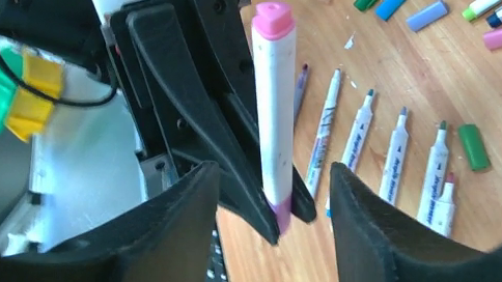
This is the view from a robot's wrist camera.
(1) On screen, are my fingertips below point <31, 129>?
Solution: Yes.
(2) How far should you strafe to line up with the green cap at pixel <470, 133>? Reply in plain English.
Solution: The horizontal offset in the image from the tool tip to the green cap at pixel <470, 133> is 12.7 centimetres to the right.
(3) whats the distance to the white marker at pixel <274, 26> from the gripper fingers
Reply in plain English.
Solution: Measured from the fingertips, the white marker at pixel <274, 26> is 5.8 centimetres away.
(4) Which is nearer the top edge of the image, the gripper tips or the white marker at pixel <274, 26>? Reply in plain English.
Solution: The white marker at pixel <274, 26> is closer to the top edge than the gripper tips.
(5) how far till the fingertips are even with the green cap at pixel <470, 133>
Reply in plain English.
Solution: Ignoring sideways offset, the green cap at pixel <470, 133> is ahead of the fingertips along the approach axis by 8.6 centimetres.
